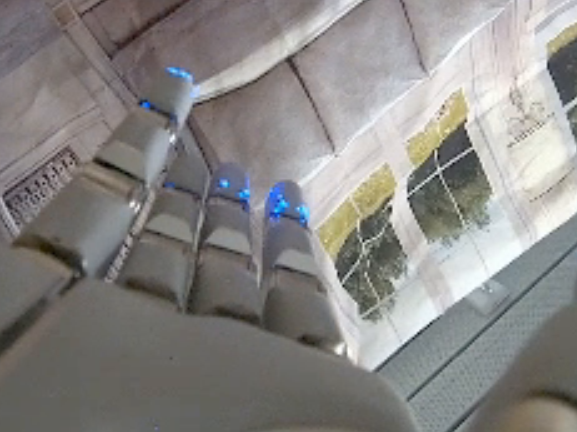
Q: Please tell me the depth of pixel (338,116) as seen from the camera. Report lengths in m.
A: 0.75 m.
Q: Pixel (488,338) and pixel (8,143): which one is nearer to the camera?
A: Pixel (8,143).
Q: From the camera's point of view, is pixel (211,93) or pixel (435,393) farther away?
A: Pixel (435,393).
